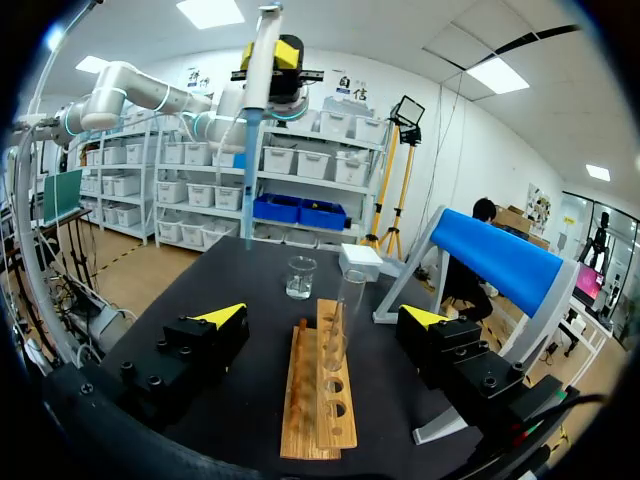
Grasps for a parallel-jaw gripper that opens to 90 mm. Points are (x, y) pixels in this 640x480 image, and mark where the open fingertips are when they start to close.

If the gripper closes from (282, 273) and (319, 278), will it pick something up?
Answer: Yes

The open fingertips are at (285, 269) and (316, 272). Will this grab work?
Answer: Yes

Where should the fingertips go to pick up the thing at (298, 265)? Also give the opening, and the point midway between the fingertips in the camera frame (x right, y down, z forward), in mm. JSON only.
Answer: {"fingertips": [[282, 271], [318, 276]], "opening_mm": 83, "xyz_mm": [-54, 90, 474]}

